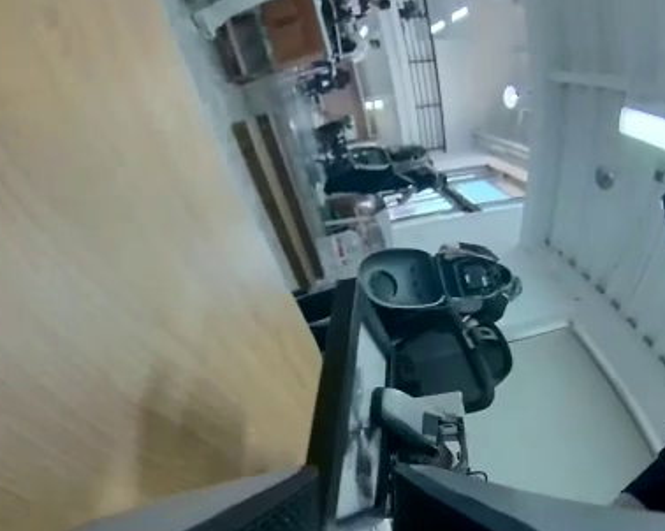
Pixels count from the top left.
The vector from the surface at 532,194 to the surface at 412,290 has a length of 247.4 cm.
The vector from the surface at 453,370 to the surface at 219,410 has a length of 98.7 cm.
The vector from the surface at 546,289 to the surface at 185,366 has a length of 325.0 cm.
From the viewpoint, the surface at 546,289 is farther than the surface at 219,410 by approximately 217.1 cm.
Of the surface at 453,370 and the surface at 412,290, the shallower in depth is the surface at 453,370.
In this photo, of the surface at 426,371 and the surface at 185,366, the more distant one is the surface at 426,371.
